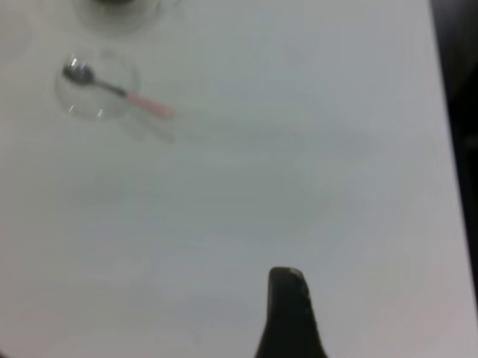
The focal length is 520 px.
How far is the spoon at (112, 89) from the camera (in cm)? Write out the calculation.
True size ≈ 13.2 cm
Edge pixels: (64, 65), (171, 118)
Size in pixels = sqrt((171 - 64)^2 + (118 - 65)^2) = 119 px
Distance from the camera = focal length * true size / size in pixels = 520 * 13.2 / 119 = 57.7 cm
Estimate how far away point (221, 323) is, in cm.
45.4
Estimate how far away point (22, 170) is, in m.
0.508
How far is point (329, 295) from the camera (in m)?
0.472
